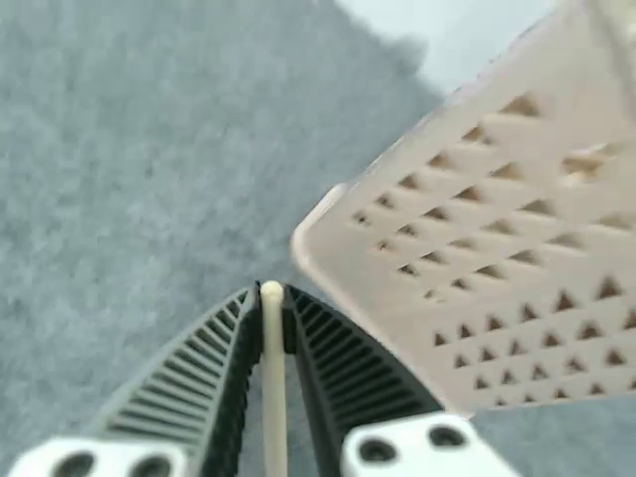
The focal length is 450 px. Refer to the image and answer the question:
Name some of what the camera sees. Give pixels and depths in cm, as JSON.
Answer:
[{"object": "basket", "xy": [477, 229], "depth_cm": 16.7}]

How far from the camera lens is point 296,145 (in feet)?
0.880

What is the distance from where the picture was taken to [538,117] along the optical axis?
0.134 m

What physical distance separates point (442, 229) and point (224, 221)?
0.342ft

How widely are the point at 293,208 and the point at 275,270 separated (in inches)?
1.61

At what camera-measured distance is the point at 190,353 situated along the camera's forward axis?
0.320ft

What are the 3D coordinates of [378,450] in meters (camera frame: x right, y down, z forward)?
(0.010, 0.035, 0.074)

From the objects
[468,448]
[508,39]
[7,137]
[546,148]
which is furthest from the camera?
[508,39]

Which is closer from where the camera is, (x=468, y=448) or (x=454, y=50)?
(x=468, y=448)

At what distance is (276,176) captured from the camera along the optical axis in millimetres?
249

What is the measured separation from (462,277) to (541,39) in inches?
3.87

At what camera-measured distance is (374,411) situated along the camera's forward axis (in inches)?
3.28

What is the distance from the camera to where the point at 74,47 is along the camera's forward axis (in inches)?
8.33

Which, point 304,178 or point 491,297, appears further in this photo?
point 304,178

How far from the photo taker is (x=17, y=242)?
0.542 feet

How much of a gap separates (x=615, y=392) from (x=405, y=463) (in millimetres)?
161

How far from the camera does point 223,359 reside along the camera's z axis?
9.8 centimetres

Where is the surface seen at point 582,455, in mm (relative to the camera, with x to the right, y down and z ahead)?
(176, 143, 298)
